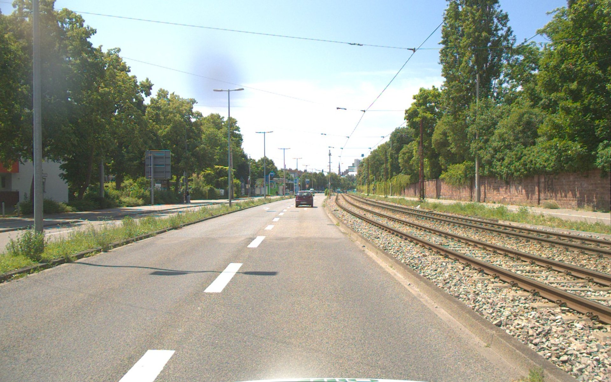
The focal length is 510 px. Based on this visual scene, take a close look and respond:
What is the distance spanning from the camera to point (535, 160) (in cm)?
3113

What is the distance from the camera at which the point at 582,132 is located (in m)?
27.1

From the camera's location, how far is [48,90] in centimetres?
3327

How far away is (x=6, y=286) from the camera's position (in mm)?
8307

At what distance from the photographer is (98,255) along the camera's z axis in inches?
476

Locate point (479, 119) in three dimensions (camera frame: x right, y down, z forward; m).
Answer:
(13.54, -5.21, 41.20)

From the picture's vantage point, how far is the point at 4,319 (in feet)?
20.3

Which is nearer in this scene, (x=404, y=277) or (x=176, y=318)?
(x=176, y=318)

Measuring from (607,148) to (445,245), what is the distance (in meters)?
15.0

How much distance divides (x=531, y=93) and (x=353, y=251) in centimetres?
3045

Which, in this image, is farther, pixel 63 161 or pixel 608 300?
pixel 63 161

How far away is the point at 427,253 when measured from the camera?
37.6ft

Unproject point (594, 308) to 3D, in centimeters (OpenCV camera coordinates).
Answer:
(315, 128, 571)

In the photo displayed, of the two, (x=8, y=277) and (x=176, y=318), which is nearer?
(x=176, y=318)

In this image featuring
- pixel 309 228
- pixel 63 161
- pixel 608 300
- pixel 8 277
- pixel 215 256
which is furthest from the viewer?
pixel 63 161

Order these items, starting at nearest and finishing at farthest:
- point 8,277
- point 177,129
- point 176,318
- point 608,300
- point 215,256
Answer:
point 176,318 < point 608,300 < point 8,277 < point 215,256 < point 177,129

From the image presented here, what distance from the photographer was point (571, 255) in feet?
35.6

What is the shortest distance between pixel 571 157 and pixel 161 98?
200 ft

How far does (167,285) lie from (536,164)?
2777cm

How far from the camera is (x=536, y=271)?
9218 mm

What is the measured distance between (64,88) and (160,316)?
3150 centimetres

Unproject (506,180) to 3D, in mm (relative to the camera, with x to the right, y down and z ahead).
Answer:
(14204, -523, 37292)

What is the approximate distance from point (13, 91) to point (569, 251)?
32.5 m
